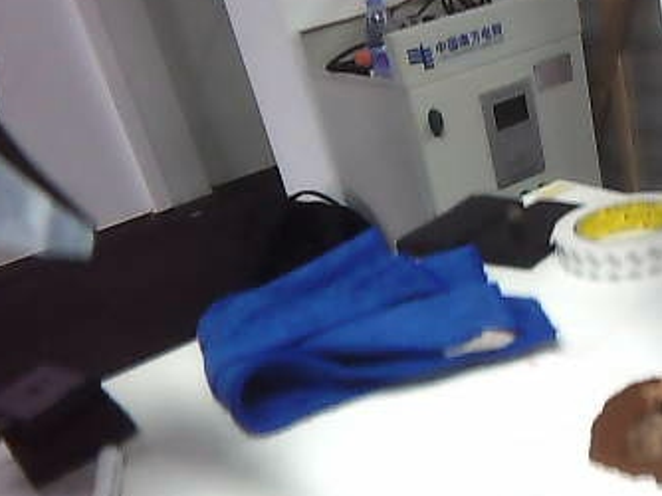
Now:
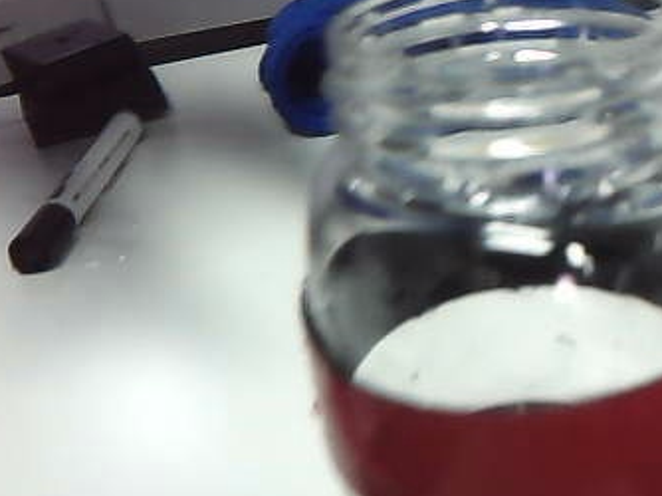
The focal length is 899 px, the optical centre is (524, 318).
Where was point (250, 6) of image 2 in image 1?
[102, 217]
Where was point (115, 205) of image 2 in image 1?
out of view
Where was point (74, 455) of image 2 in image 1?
out of view
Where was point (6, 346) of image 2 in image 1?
out of view
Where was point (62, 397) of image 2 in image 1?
out of view
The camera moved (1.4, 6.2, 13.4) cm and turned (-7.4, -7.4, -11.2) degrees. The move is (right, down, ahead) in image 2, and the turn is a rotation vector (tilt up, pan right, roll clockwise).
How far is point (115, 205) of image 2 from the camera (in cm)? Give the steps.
Match in image 1: out of view, so can't triangulate
Depth ≈ 38.3 cm
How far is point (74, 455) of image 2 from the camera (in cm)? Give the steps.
Match in image 1: out of view, so can't triangulate
Depth ≈ 24.5 cm
